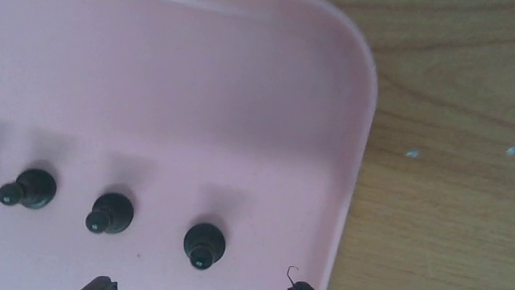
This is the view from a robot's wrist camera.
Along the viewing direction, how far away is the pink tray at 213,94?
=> From the lens, the pink tray at 213,94 is about 14.7cm away.
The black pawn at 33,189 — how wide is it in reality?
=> The width across the black pawn at 33,189 works out to 1.4cm.
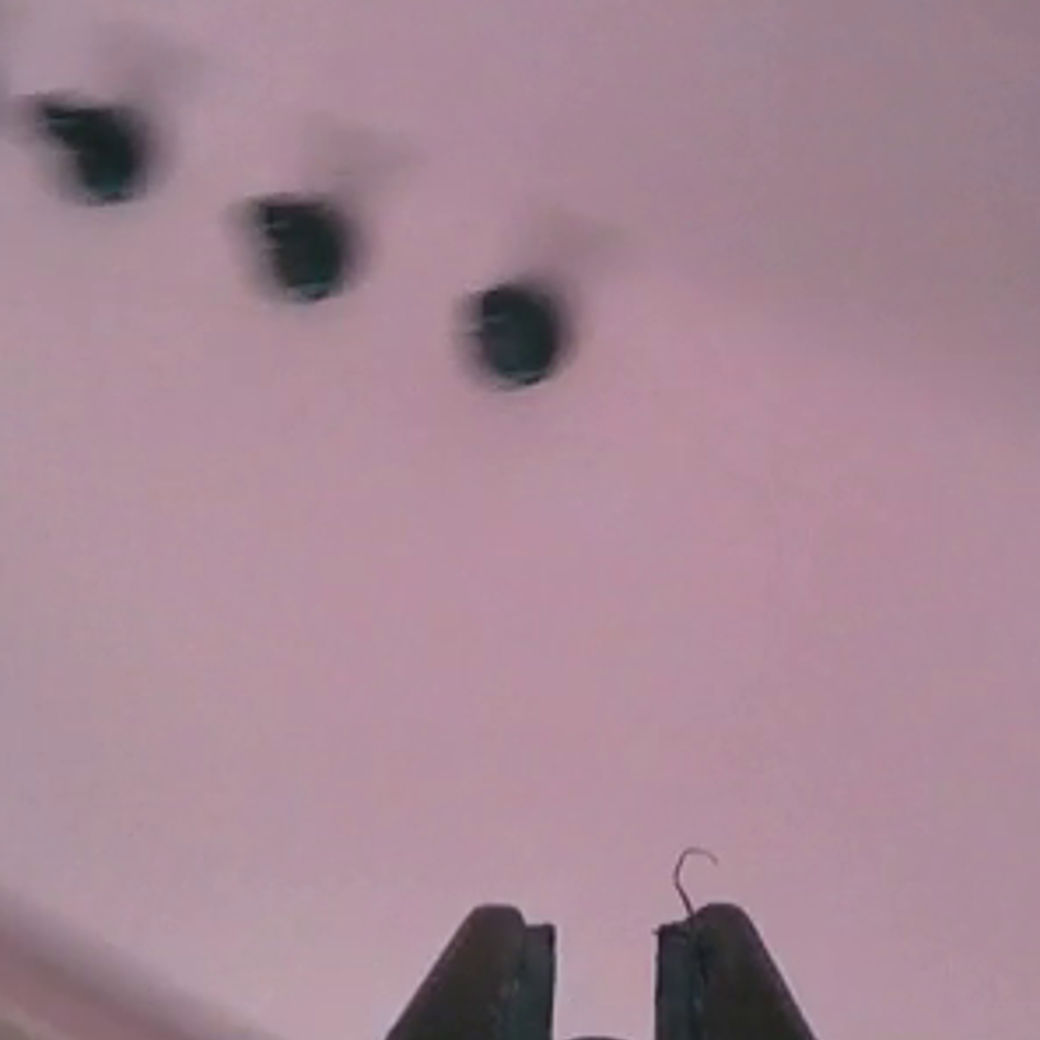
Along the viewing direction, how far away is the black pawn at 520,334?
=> From the lens, the black pawn at 520,334 is about 20.7cm away.
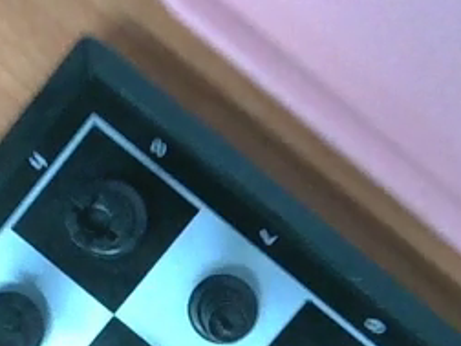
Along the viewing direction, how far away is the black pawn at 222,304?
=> From the lens, the black pawn at 222,304 is about 16.0cm away.
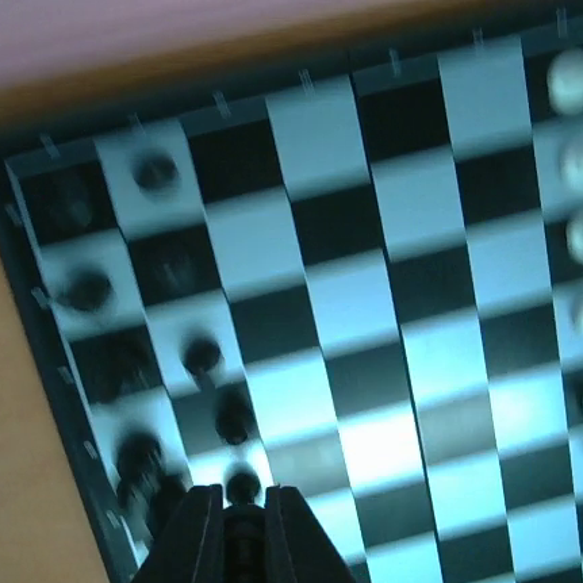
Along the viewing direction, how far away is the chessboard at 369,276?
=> From the lens, the chessboard at 369,276 is about 20.4cm away.
